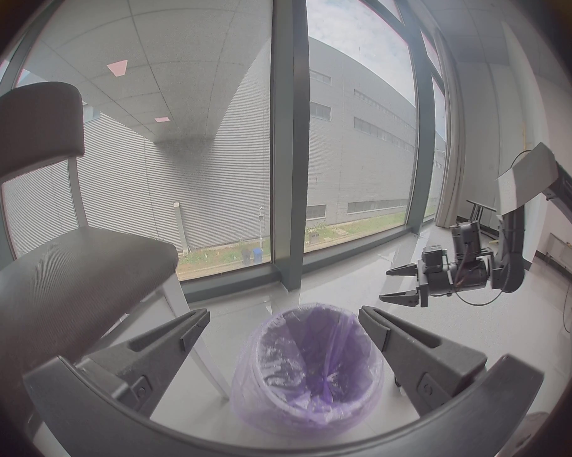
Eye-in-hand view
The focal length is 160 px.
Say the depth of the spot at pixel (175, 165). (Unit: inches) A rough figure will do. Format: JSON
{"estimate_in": 19}
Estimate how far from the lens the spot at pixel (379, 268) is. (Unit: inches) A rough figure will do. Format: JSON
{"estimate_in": 34}
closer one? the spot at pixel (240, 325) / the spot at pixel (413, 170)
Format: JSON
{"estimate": "spot at pixel (240, 325)"}
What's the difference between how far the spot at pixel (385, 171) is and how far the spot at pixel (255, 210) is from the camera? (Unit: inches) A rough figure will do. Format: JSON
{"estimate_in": 13}
